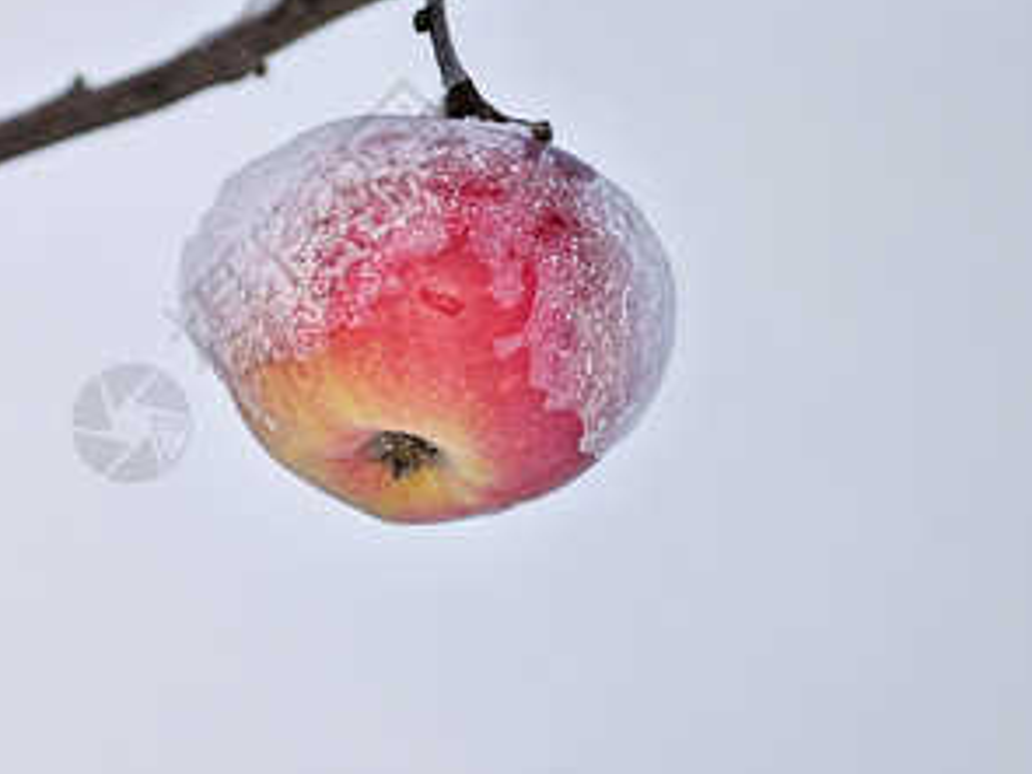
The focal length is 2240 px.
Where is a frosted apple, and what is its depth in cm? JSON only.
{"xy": [428, 313], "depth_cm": 31.7}
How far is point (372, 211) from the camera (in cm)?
31.8
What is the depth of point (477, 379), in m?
0.320
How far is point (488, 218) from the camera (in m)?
0.315
